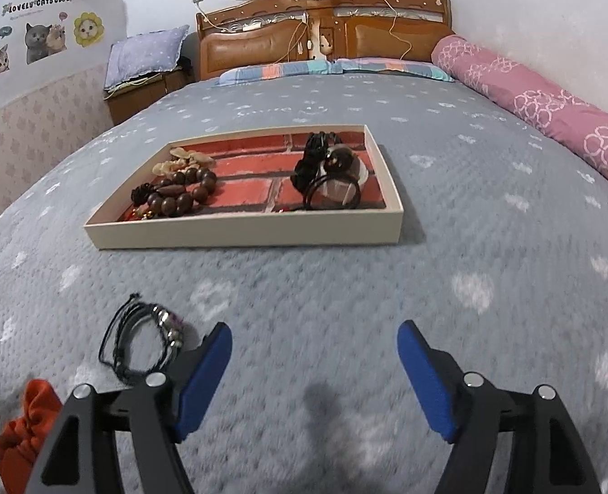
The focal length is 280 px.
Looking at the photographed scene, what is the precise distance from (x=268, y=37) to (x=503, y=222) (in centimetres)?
188.7

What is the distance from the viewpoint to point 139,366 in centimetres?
15.7

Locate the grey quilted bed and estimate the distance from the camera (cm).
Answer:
[471,232], 22.8 cm

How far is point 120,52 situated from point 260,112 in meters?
1.873

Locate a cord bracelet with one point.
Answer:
(141,341)

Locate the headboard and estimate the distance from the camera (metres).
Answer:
[326,30], 1.409 metres

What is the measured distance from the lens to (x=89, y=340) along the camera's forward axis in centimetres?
17.2

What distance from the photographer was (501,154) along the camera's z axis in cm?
36.8

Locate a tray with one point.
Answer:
(244,228)

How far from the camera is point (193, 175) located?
343 mm

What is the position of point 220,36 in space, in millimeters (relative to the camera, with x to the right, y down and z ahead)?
(-609, -1491, 1497)

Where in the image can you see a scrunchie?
[23,431]

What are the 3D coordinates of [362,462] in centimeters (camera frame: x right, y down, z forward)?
(2.8, 10.7, 10.5)

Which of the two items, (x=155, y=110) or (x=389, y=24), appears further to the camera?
(x=389, y=24)

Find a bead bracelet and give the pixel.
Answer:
(181, 194)

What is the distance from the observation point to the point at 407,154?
0.367 metres

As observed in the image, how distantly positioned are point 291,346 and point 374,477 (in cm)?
9.5

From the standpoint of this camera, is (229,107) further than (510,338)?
Yes

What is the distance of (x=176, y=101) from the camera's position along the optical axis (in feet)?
3.531

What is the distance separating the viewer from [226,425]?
127 mm

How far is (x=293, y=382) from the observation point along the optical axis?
0.485ft

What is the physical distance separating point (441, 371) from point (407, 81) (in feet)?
4.253

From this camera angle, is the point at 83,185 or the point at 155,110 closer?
the point at 83,185
